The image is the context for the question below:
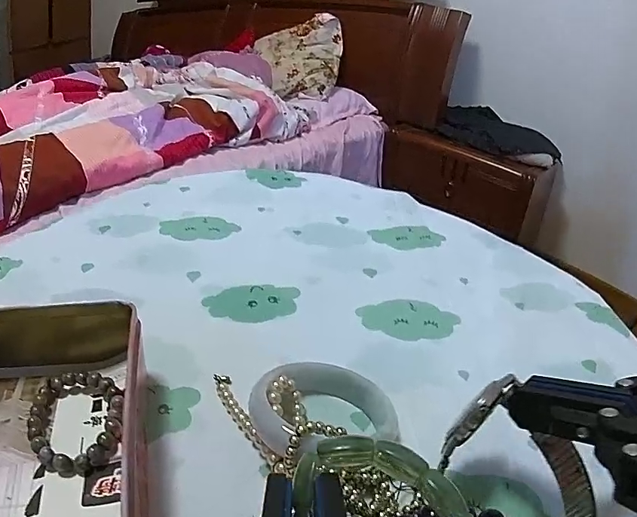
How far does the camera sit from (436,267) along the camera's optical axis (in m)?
0.377

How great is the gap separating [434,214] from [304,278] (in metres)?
0.188

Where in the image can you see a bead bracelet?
(75, 421)

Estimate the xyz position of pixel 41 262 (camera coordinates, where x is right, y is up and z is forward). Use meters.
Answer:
(-0.227, 0.008, 0.337)

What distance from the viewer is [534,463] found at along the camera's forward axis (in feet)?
0.681

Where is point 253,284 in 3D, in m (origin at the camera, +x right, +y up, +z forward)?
(-0.047, -0.018, 0.333)

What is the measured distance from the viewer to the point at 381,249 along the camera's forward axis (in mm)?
393

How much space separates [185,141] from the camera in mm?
1080

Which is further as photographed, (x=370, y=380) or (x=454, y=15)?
(x=454, y=15)

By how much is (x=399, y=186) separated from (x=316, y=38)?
64.7 centimetres

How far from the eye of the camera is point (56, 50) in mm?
2744

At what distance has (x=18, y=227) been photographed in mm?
729

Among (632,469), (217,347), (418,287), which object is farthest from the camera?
(418,287)

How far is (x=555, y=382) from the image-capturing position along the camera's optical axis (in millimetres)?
174

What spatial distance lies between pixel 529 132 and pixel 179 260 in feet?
5.033

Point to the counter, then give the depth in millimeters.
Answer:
(369,270), 362 millimeters

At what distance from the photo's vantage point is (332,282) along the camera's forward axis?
1.127ft

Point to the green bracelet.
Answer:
(391, 459)

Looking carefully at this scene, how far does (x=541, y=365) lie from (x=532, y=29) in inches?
64.57

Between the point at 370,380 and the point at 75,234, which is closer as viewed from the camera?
the point at 370,380
